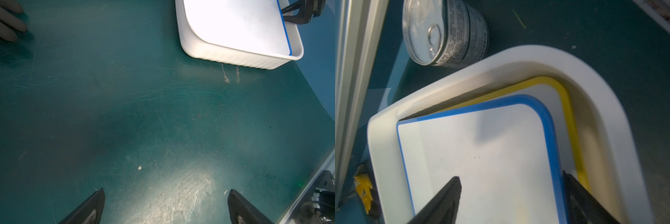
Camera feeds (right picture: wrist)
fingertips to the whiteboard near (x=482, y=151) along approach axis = 30mm
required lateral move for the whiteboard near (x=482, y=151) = left
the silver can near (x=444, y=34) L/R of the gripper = left
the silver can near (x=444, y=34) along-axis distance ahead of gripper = 67mm
